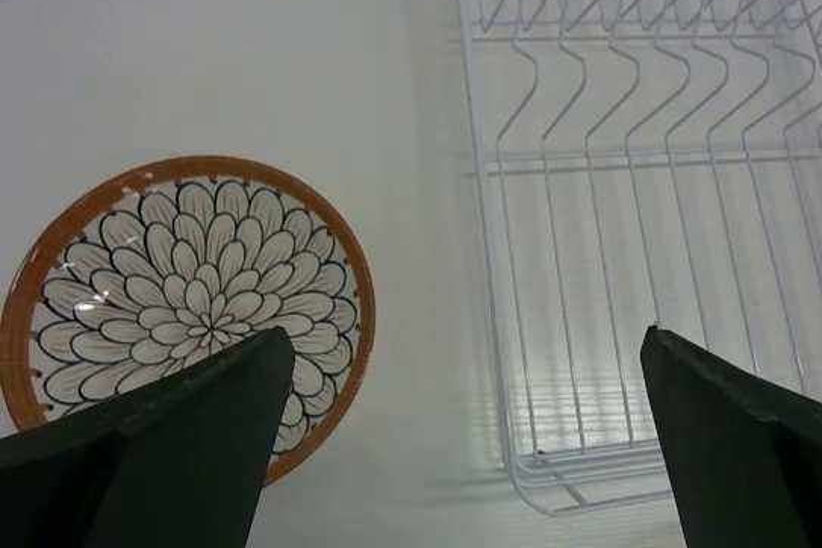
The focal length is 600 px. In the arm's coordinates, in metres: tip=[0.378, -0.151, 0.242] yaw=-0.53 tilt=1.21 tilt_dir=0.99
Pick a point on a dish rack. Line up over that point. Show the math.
Dish rack: pixel (715, 159)
Where the gripper would land: (428, 424)
Error right in the image ≈ 0.206 m
Error up in the image ≈ 0.191 m
Image right, in the arm's axes = (cos(yaw), sin(yaw)) = (cos(-0.53), sin(-0.53)) = (0.863, -0.506)
Image up, in the arm's axes = (-sin(yaw), cos(yaw)) = (0.506, 0.863)
Move = error right × image right + error up × image up = 0.206 × (0.863, -0.506) + 0.191 × (0.506, 0.863) = (0.274, 0.061) m
Target = tip + move = (0.378, -0.151) + (0.274, 0.061) = (0.652, -0.090) m
Distance to move = √(0.274² + 0.061²) = 0.281 m
Lined up before the move (within 0.02 m)? 0.281 ≥ 0.02, so no
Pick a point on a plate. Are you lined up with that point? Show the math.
Plate: pixel (197, 253)
Where the gripper would land: (428, 424)
Error right in the image ≈ -0.148 m
Error up in the image ≈ 0.102 m
Image right, in the arm's axes = (cos(yaw), sin(yaw)) = (cos(-0.53), sin(-0.53)) = (0.863, -0.506)
Image up, in the arm's axes = (-sin(yaw), cos(yaw)) = (0.506, 0.863)
Move = error right × image right + error up × image up = -0.148 × (0.863, -0.506) + 0.102 × (0.506, 0.863) = (-0.076, 0.163) m
Target = tip + move = (0.378, -0.151) + (-0.076, 0.163) = (0.302, 0.012) m
Distance to move = √((-0.076)² + 0.163²) = 0.180 m
Lined up (within 0.02 m)? 0.180 ≥ 0.02, so no
